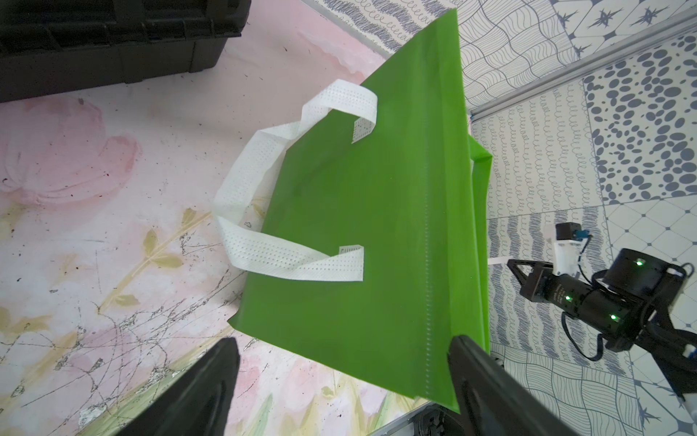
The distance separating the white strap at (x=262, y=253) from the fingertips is 0.09 m.
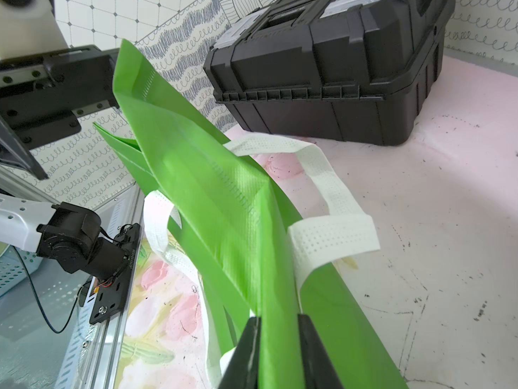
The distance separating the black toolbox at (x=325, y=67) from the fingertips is 0.31 m.
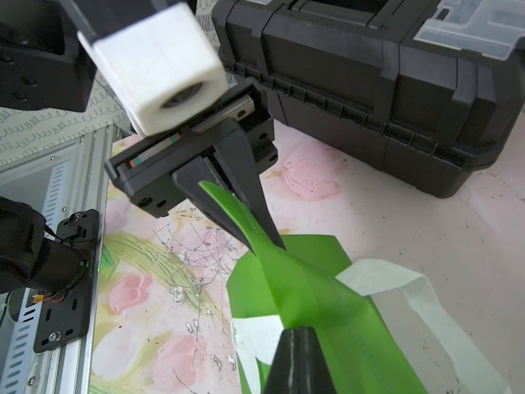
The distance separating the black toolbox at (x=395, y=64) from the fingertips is 0.25 m.
